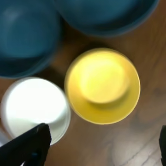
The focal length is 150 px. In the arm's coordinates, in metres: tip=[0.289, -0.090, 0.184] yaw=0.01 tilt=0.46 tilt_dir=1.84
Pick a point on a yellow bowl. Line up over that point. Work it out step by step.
Yellow bowl: at (102, 86)
Spot straight below the gripper: (115, 102)
Error right in the picture ≈ -0.027 m
Error up in the picture ≈ 0.030 m
Picture right, in the arm's axes = (cos(yaw), sin(yaw)) = (cos(0.01), sin(0.01)) = (1.000, 0.010)
Picture up, in the arm's axes = (-sin(yaw), cos(yaw)) = (-0.010, 1.000)
Move = error right * picture right + error up * picture up = -0.027 * (1.000, 0.010) + 0.030 * (-0.010, 1.000) = (-0.027, 0.030) m
Goal = tip + move = (0.289, -0.090) + (-0.027, 0.030) = (0.262, -0.060) m
Length of the move = sqrt((-0.027)^2 + 0.030^2) = 0.040 m
Lined up already (within 0.02 m)? 0.040 >= 0.02, so no
